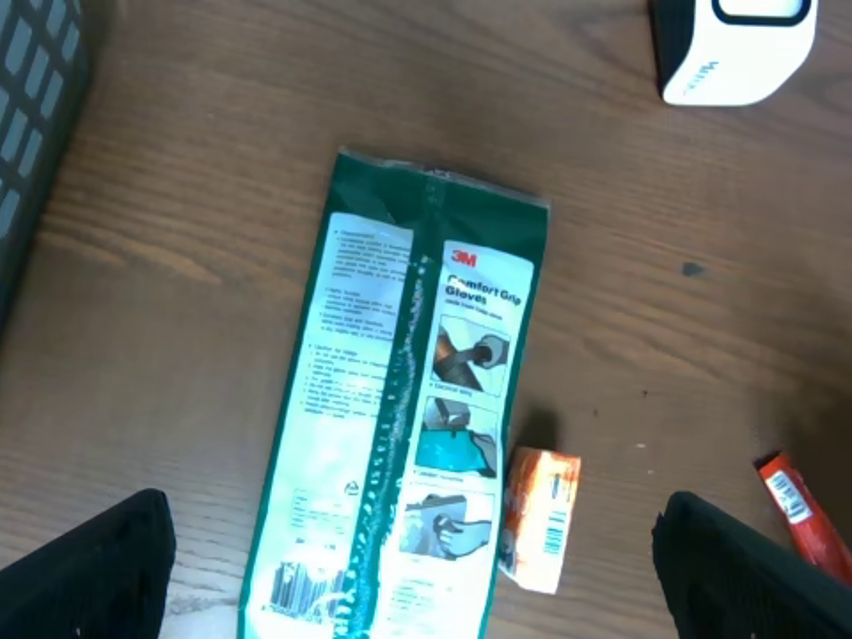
Is the small orange box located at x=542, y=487 to the gripper's left or to its right? -> right
Would the hand remain short of the small orange box following a 30 cm forward move along its axis? -> No
Is the green glove package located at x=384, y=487 leftward or rightward of the gripper? -> left
How far forward, along the gripper's axis, is the green glove package from the tips of the jaws, in cm? Number only. -> 17.1
